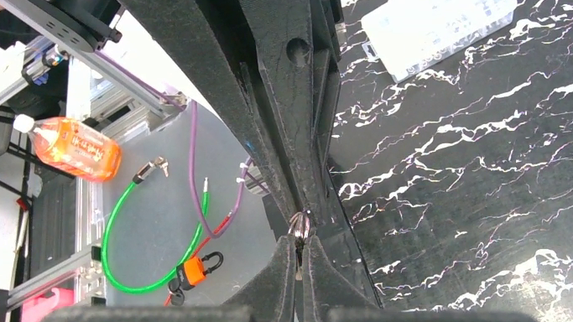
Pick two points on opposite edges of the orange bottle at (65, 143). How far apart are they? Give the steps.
Real span ≈ 10.4 cm
Edges: (56, 167), (76, 120)
Apparent span = sqrt((76 - 56)^2 + (167 - 120)^2) = 51 px
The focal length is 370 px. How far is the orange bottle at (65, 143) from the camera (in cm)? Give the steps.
Depth = focal length * real span / apparent span = 370 * 10.4 / 51 = 75.5 cm
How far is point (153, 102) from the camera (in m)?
0.794
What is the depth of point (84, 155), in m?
0.753
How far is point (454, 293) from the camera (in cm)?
45.6
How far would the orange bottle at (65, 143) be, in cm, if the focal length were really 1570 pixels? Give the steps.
Depth = focal length * real span / apparent span = 1570 * 10.4 / 51 = 320.2 cm
